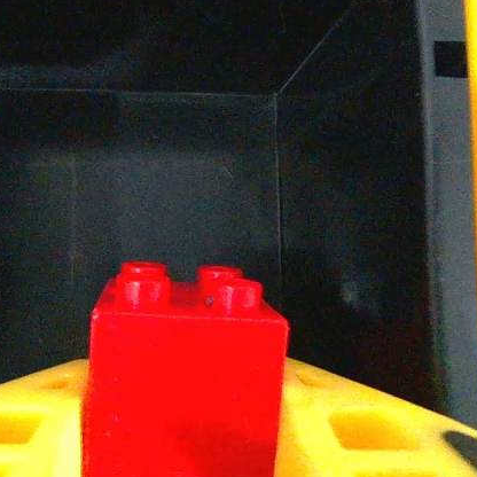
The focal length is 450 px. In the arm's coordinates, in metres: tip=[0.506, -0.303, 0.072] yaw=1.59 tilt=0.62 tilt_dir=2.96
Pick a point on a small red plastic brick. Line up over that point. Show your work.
Small red plastic brick: at (180, 412)
Where the gripper would land: (179, 383)
Gap right in the picture ≈ -0.003 m
Gap up in the picture ≈ 0.000 m
Picture right, in the arm's axes = (cos(yaw), sin(yaw)) = (cos(1.59), sin(1.59)) = (-0.019, 1.000)
Picture up, in the arm's axes = (-sin(yaw), cos(yaw)) = (-1.000, -0.019)
Move = gap right * picture right + gap up * picture up = -0.003 * (-0.019, 1.000) + 0.000 * (-1.000, -0.019) = (0.000, -0.003) m
New position = tip + move = (0.506, -0.303) + (0.000, -0.003) = (0.506, -0.306) m
Length of the move = sqrt(0.000^2 + (-0.003)^2) = 0.003 m
Lined up before the move (within 0.02 m)? 0.003 < 0.02, so yes
